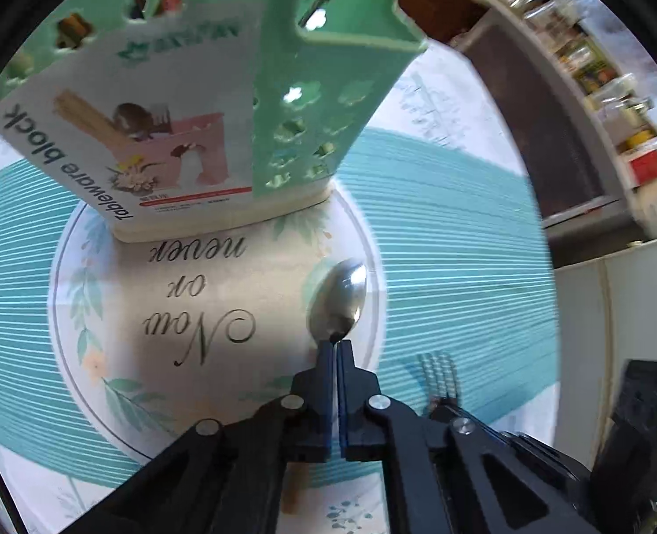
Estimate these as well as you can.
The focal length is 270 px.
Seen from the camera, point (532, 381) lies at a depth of 18.1 cm.
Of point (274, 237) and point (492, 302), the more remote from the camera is point (492, 302).
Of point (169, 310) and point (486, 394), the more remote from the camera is point (486, 394).
